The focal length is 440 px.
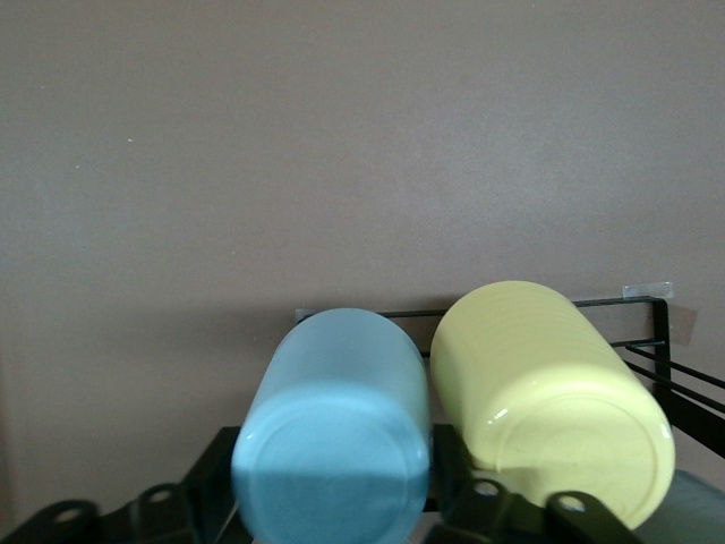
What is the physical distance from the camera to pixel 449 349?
16.8 cm

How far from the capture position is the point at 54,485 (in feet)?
1.01

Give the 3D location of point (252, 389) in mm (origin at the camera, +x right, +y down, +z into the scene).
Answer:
(-77, 76, 296)

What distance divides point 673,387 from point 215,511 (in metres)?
0.27

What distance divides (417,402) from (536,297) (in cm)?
6.5

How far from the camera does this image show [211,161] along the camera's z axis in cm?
28.6

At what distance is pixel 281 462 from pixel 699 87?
0.32m

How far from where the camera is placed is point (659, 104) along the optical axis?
270 millimetres

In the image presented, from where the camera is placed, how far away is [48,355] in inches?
11.90

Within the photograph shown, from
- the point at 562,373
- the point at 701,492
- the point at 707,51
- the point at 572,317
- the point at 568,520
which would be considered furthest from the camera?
the point at 707,51

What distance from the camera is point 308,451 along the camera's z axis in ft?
0.41

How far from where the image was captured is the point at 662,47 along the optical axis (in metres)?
0.27

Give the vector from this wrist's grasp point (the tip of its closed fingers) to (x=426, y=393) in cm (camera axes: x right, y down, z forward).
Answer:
(3.3, -1.8, 0.2)

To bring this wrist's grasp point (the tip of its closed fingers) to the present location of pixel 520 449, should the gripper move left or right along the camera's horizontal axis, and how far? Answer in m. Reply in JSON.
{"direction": "right", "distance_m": 0.054}

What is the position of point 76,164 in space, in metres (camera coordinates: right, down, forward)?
(-0.194, -0.075, 0.291)

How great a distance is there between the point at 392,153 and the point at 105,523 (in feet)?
0.78

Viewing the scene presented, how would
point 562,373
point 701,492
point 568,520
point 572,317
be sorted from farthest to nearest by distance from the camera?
1. point 701,492
2. point 572,317
3. point 562,373
4. point 568,520

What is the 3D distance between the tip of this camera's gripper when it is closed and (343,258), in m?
0.14

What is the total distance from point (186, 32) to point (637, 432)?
0.32 metres

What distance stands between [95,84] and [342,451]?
0.966 feet

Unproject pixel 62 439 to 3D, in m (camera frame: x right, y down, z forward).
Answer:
(-0.213, 0.114, 0.306)

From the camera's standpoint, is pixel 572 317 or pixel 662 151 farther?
pixel 662 151

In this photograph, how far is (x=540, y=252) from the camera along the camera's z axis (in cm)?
28.0

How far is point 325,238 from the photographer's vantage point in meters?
0.29

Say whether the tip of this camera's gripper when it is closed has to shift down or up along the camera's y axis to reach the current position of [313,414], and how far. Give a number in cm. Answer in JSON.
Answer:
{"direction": "up", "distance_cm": 2.3}

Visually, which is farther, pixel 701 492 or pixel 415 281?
pixel 415 281

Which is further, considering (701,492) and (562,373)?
(701,492)
